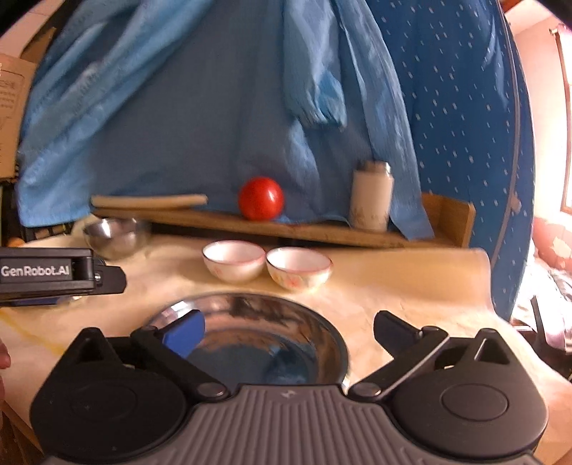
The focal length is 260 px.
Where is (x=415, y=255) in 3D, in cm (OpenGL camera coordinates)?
(18.4, -1.1, -35.1)

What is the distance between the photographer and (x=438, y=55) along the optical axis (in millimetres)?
331

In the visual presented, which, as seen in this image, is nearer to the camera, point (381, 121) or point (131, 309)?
point (131, 309)

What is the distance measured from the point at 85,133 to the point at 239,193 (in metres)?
0.29

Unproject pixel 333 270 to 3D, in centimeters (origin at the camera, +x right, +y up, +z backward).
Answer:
(6.9, -3.5, -39.2)

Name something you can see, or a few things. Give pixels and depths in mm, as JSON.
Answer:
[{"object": "counter", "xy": [411, 286], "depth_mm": 345}, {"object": "low wooden shelf", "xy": [322, 231], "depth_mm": 381}, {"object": "darker blue curtain", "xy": [458, 107], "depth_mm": 365}, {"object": "red ball", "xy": [262, 197], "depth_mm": 381}, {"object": "white cylindrical jar", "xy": [371, 195], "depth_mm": 384}, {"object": "pale stick", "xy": [150, 201], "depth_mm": 415}]

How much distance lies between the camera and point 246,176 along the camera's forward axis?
43.0 centimetres

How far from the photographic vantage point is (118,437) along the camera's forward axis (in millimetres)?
33

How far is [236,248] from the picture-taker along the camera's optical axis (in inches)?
15.07

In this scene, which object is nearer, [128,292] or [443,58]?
[128,292]

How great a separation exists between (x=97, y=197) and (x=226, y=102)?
301 millimetres

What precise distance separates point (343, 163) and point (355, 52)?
20.1 centimetres

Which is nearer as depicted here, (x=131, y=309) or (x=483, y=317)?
(x=131, y=309)

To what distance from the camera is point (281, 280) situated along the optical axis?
322 mm

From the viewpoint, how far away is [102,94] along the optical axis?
27.1cm

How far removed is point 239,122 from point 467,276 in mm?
431

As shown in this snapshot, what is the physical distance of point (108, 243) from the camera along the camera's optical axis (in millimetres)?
328

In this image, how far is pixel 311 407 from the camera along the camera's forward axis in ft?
0.17
